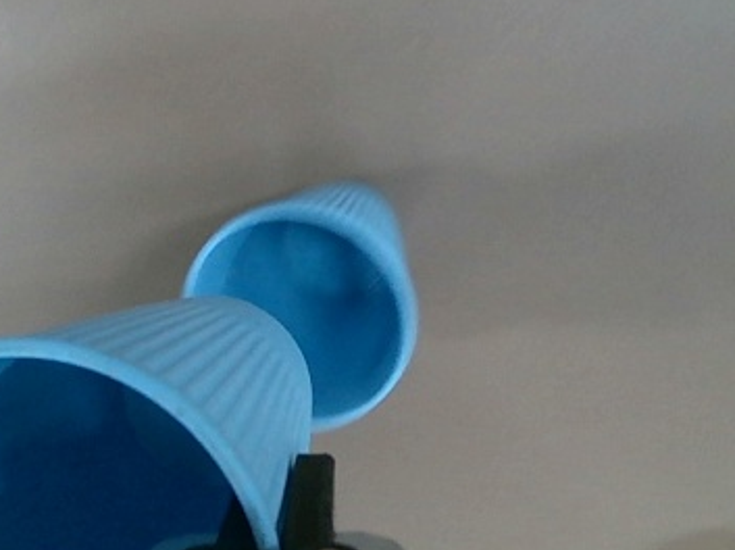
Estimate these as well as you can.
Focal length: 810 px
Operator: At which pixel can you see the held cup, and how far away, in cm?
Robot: column 67, row 503, 19 cm
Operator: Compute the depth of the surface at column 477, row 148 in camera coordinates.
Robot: approximately 36 cm
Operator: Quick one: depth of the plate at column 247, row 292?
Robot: not in this picture
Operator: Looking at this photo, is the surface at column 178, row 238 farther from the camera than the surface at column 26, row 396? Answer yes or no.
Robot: yes
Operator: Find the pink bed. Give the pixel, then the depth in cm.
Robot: pink bed not visible
